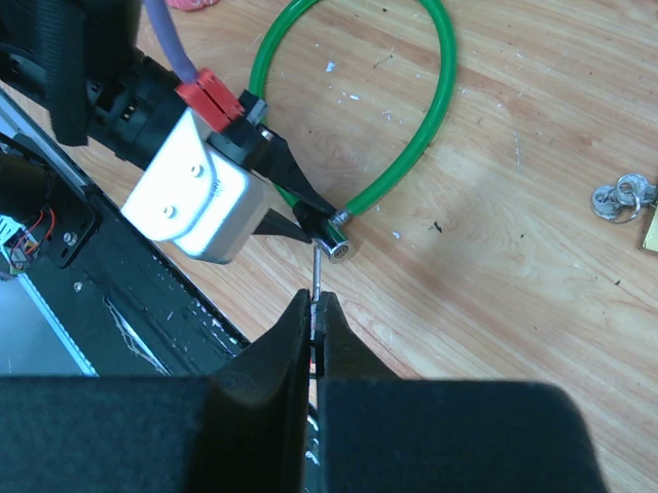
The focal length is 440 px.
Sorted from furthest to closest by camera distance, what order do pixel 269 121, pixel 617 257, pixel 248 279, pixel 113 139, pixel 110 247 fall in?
1. pixel 110 247
2. pixel 269 121
3. pixel 248 279
4. pixel 617 257
5. pixel 113 139

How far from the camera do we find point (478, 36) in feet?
1.096

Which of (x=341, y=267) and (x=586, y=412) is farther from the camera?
(x=341, y=267)

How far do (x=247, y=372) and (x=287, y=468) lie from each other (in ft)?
0.069

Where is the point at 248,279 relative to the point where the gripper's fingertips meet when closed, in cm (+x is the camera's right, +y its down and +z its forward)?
(-6.4, 0.9, 22.1)

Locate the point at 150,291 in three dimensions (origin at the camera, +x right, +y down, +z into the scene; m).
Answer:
(-0.164, 0.041, 0.410)

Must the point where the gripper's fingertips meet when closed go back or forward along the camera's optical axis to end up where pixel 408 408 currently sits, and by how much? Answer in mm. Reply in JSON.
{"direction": "back", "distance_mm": 117}

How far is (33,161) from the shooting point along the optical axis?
48.8cm

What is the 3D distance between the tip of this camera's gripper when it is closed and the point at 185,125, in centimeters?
9.1

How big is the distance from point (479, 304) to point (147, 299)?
0.955 feet

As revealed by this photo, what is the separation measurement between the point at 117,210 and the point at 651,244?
45.4 centimetres

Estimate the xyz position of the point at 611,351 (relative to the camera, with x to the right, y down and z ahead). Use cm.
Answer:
(16.8, 6.3, 25.9)

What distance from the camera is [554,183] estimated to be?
0.291 m

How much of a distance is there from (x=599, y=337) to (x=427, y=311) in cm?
10.6

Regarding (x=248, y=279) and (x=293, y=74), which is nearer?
(x=248, y=279)

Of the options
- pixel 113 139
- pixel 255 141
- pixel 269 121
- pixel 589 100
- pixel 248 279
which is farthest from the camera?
pixel 269 121

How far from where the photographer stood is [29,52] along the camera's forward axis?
196 mm

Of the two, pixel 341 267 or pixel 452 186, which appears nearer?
pixel 452 186

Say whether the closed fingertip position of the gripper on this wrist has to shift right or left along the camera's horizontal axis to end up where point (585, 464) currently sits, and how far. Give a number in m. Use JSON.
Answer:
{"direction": "right", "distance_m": 0.021}

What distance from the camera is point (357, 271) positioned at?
0.333 metres

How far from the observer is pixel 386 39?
0.366 meters

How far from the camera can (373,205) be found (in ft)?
1.114

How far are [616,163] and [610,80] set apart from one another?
2.35 inches

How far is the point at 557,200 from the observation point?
0.945 ft

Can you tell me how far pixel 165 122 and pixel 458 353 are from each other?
0.228m

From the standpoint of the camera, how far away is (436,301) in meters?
0.306

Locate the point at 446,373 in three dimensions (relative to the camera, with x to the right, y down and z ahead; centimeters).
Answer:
(7.9, 8.5, 29.4)
